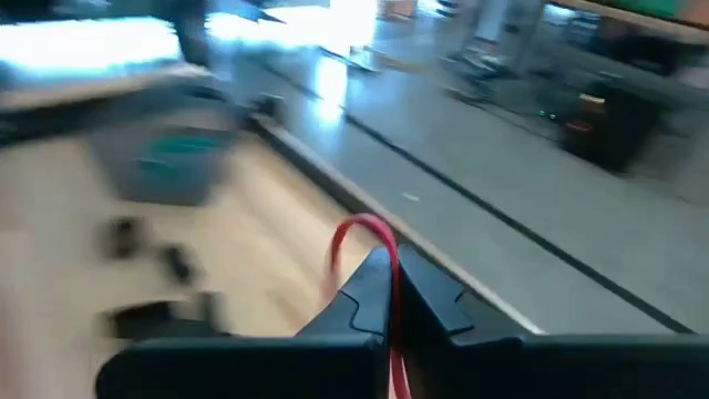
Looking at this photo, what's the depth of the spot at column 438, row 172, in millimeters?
2103 mm
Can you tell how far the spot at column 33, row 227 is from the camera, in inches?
14.8 in
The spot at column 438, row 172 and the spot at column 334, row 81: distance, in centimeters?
135.4 cm
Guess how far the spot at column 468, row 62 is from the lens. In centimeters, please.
338.4 cm
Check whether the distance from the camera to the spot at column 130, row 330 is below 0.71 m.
Yes
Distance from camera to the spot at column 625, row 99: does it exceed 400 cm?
No
